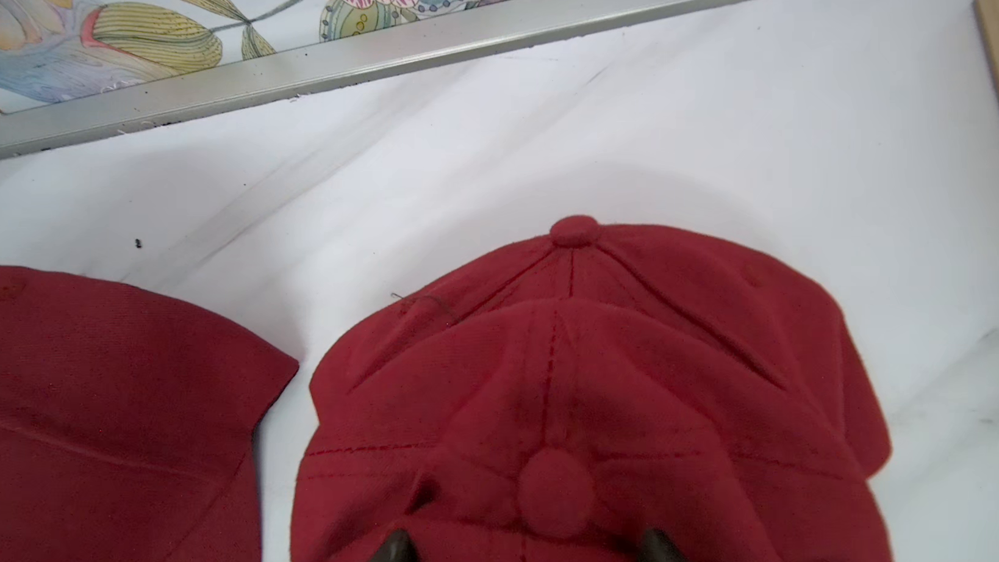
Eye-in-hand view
With x counting up from the image's left edge, would assigning the top button seen at <577, 230>'s x to the red cap seen at <113, 391> by mistake give an x that is too large or too small?

Too large

Suppose the picture is mirrored top-to-bottom. Is the red cap seen at <113, 391> then to the left or right of the top button seen at <577, 230>?

Left

